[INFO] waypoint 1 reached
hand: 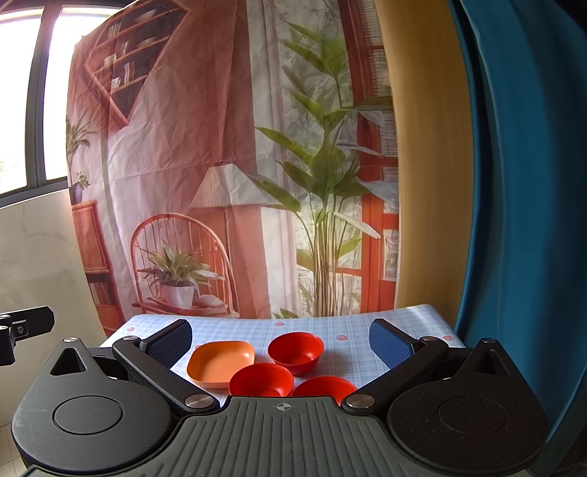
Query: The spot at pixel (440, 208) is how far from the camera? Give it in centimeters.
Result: Approx. 70.7 cm.
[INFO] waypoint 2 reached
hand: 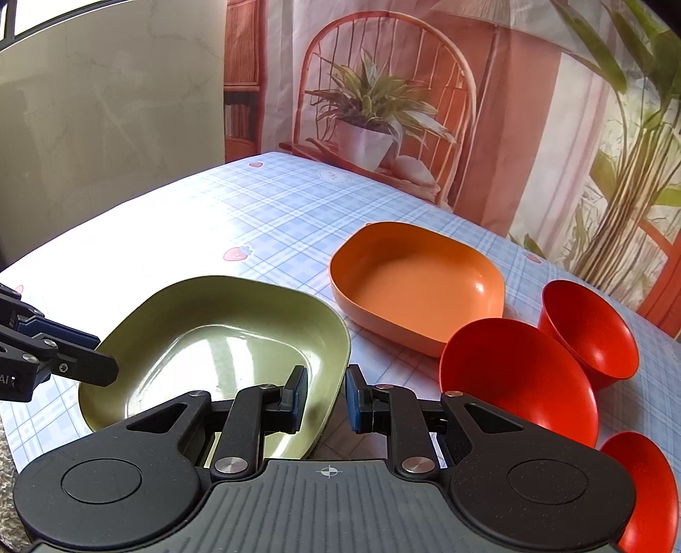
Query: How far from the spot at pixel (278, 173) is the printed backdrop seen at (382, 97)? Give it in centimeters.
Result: Approx. 26.3 cm.
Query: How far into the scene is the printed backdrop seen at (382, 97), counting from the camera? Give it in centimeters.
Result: Approx. 52.2 cm.
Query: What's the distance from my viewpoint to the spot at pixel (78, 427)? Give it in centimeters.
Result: Approx. 16.2 cm.
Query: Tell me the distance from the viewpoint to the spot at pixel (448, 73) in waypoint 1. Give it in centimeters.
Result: Approx. 56.4 cm.
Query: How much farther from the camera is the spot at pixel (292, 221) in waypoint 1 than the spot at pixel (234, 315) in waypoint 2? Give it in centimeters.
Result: 57.4 cm.
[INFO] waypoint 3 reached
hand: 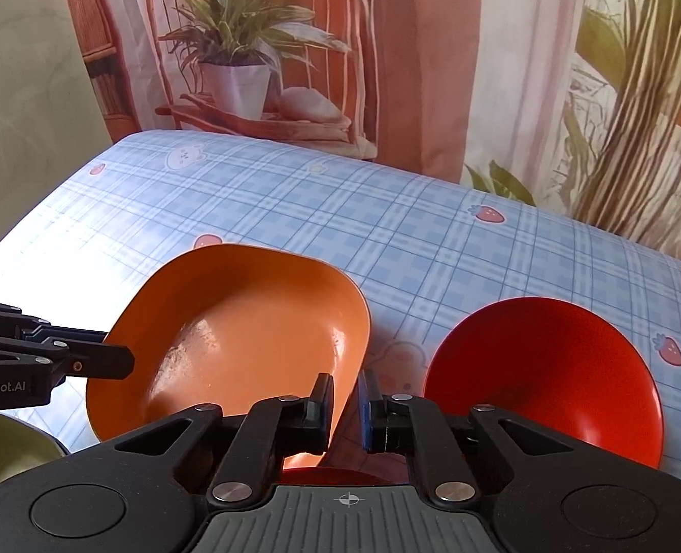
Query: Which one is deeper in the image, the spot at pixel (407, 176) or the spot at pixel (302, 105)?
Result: The spot at pixel (302, 105).
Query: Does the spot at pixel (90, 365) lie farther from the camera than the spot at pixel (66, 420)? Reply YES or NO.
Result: NO.
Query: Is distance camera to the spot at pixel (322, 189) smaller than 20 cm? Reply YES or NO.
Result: NO.
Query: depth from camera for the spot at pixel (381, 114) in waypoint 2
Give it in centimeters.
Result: Approx. 54.4 cm.
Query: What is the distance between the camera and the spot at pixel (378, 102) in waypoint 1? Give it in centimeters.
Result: Approx. 64.0 cm.
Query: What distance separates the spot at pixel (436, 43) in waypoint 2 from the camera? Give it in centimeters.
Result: Approx. 39.4 cm.
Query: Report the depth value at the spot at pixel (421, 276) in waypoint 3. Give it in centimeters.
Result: Approx. 25.8 cm.
